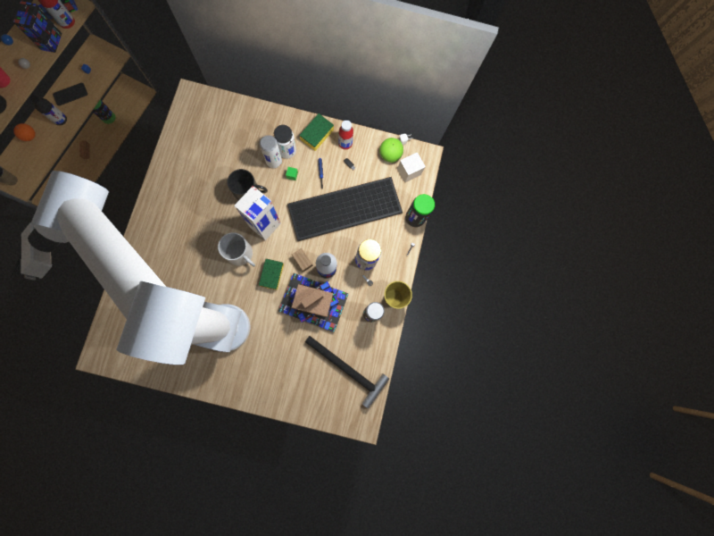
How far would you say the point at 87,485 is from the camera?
2.06 metres

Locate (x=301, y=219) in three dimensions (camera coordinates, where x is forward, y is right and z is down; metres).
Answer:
(1.360, -0.181, -0.158)

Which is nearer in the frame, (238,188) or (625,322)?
(238,188)

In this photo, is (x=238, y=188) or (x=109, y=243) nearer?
(x=109, y=243)

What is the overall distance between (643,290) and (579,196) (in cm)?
63.9

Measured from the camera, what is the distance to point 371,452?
2161 millimetres

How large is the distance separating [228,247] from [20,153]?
1.44 m

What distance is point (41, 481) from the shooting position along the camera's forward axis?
80.84 inches

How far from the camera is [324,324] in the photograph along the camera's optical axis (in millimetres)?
1305

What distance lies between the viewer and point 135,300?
0.69m

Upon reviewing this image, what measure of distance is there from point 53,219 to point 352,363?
85.0 cm

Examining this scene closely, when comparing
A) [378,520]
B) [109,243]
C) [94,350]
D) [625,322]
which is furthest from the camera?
[625,322]

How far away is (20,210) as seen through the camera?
2274 mm

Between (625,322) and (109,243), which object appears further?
(625,322)

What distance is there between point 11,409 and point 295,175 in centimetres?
197.6

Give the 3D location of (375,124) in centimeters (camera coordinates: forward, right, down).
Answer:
(165.7, 7.2, -56.6)

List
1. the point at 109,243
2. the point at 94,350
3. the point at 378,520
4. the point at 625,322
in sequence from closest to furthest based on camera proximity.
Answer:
1. the point at 109,243
2. the point at 94,350
3. the point at 378,520
4. the point at 625,322

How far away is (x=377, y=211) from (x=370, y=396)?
1.915 feet

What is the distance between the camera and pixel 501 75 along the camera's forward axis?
2579 millimetres

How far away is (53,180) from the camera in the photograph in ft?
2.84

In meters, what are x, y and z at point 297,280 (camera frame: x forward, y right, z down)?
(1.324, -0.187, 0.038)

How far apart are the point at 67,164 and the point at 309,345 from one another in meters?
1.96

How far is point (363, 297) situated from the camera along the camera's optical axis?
1.34 meters
